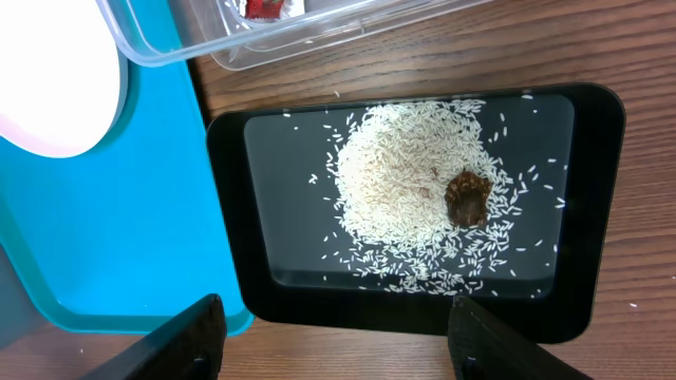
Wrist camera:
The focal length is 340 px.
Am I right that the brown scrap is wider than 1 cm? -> yep
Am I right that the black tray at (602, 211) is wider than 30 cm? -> nope
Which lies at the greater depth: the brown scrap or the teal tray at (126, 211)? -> the teal tray
